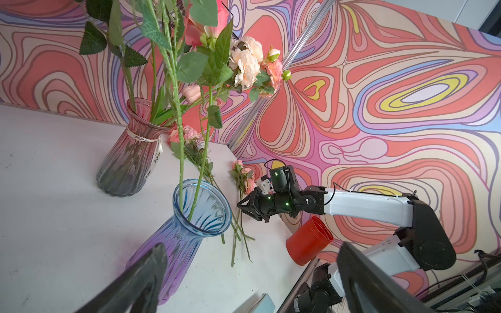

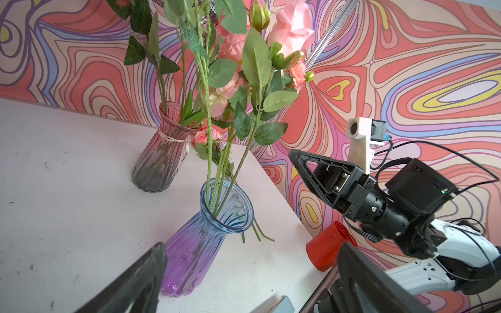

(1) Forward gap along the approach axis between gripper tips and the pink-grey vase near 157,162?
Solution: 31.4 centimetres
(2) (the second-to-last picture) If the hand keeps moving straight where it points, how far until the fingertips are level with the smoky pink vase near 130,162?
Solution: 28.5 centimetres
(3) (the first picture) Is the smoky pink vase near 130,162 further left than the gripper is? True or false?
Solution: true
